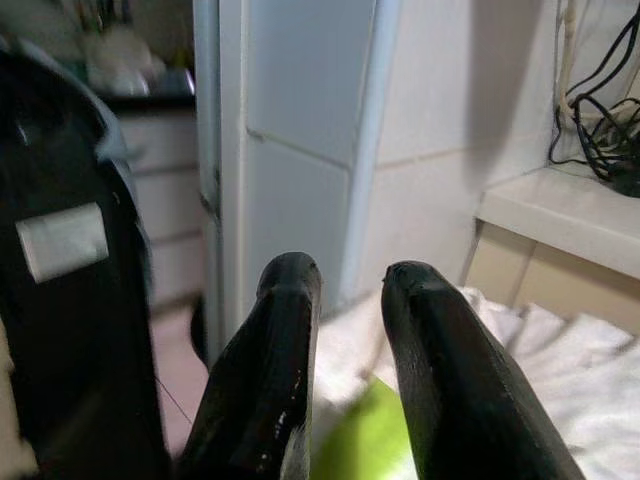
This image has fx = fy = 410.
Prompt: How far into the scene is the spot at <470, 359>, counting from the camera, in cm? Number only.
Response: 6.2

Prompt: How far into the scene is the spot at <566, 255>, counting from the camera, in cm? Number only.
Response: 42.2

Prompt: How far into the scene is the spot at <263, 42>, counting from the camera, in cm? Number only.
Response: 30.6

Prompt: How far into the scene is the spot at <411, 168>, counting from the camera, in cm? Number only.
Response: 30.1

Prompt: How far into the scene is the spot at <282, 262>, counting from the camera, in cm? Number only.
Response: 9.3

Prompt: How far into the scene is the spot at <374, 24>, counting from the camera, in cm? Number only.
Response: 24.2

